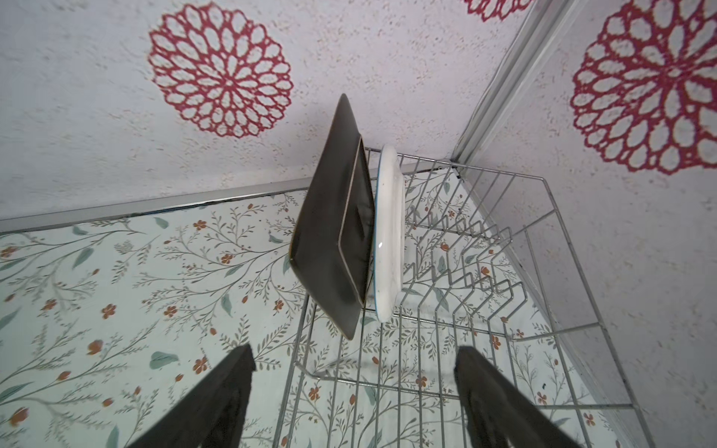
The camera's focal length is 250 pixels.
Horizontally, the round white plate at x=389, y=229 falls on this side of the gripper in the photo: right
From the dark plate at x=329, y=251, the spot where the round white plate at x=389, y=229 is lies, in the camera's frame, 52 millimetres to the right, 15 millimetres up and 34 millimetres forward.
